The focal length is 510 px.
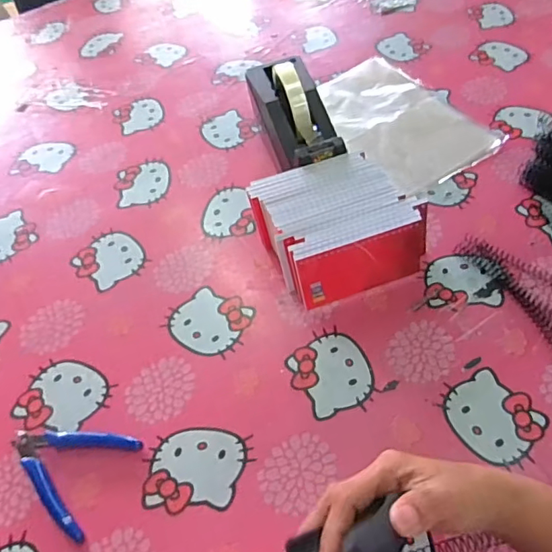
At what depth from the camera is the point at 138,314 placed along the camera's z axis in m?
0.58

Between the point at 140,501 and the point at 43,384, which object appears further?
the point at 43,384

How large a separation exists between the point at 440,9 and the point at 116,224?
0.66 metres

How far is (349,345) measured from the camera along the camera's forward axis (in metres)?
0.51

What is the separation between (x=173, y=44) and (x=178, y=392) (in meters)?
0.65

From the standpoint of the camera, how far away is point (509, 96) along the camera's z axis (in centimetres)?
69.0

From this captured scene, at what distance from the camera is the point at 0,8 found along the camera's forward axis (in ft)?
7.31

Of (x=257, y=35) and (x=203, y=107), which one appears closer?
(x=203, y=107)

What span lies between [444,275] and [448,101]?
305 mm

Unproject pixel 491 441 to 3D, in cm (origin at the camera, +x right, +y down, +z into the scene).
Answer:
(19.2, 14.3, 43.9)

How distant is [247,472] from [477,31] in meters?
0.75

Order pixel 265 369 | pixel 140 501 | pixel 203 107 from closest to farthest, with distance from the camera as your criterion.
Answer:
pixel 140 501, pixel 265 369, pixel 203 107

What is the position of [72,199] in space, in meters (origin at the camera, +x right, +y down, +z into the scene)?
(-0.260, -0.104, 0.702)

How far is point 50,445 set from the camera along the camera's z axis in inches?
19.87

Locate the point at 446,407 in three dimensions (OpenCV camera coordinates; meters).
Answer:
(0.159, 0.119, 0.463)

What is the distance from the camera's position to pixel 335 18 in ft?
2.87

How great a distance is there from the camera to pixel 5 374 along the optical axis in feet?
1.85

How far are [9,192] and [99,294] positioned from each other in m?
0.25

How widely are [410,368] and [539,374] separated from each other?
0.12 metres

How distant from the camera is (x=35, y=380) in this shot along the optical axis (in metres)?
0.55

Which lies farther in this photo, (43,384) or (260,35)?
(260,35)

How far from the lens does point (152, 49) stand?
0.90m

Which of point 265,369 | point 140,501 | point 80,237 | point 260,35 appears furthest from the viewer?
point 260,35
